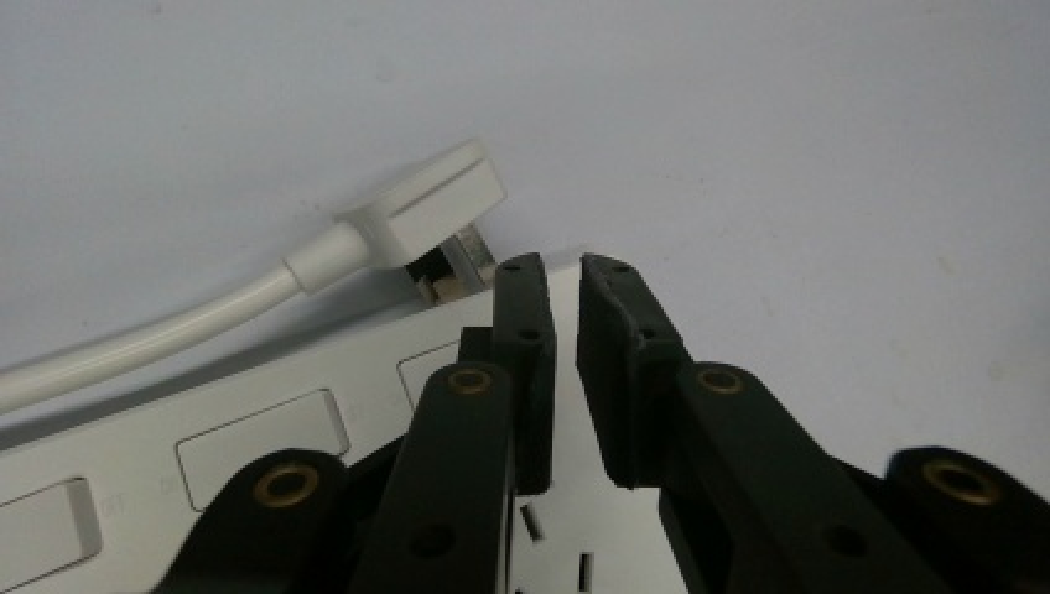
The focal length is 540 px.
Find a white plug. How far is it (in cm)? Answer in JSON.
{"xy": [422, 211], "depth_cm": 11.9}
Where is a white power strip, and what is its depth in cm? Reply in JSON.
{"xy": [248, 434], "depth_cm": 10.4}
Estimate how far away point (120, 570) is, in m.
0.093
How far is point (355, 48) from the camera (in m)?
0.163
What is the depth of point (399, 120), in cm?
16.0
